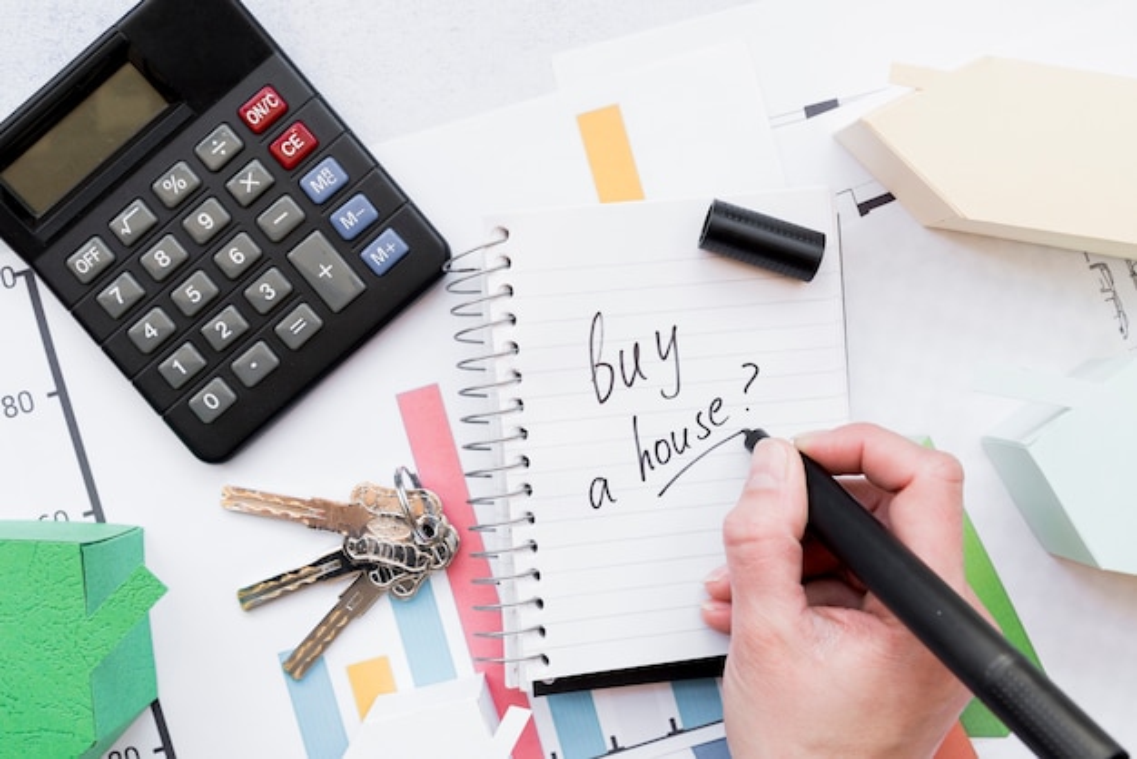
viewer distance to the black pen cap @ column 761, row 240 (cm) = 45.3
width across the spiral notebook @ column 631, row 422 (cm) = 11.0
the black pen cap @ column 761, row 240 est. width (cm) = 1.4
